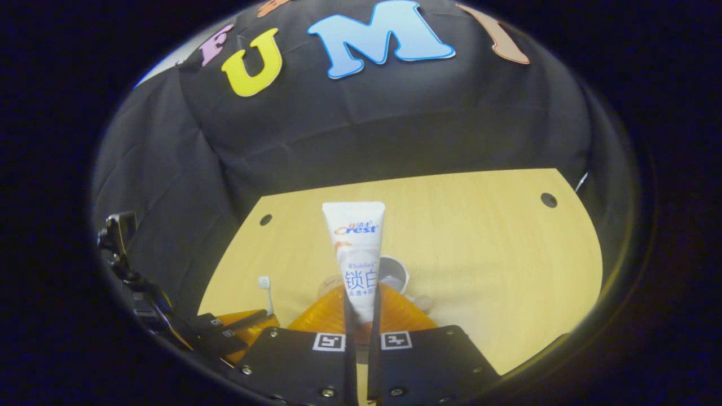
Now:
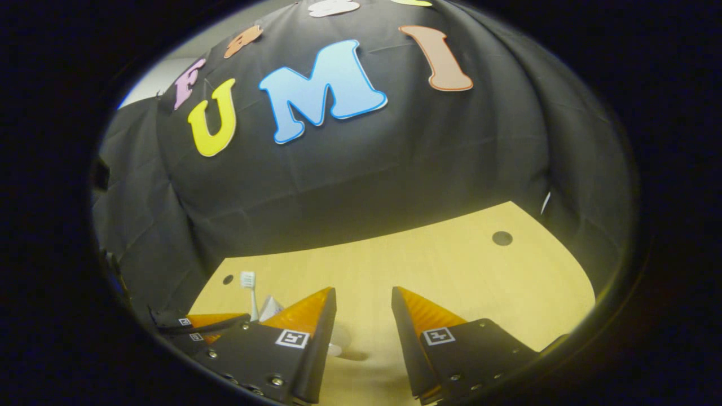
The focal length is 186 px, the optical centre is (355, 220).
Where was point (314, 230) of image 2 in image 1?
[366, 166]
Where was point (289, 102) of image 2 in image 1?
[345, 43]
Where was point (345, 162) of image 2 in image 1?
[408, 100]
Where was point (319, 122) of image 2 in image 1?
[381, 60]
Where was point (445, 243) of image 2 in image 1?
[498, 193]
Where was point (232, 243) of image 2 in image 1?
[270, 180]
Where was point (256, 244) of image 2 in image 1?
[298, 181]
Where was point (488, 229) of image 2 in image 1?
[537, 189]
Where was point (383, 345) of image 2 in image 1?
[443, 285]
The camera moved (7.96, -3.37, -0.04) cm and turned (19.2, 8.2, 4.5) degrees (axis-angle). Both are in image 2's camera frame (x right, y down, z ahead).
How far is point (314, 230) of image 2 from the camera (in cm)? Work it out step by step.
In image 1: (366, 166)
Lens distortion: too large to triangulate
Depth by eye ≈ 62.0 cm
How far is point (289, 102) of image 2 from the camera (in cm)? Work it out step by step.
In image 1: (345, 43)
Lens distortion: too large to triangulate
Depth by eye ≈ 41.9 cm
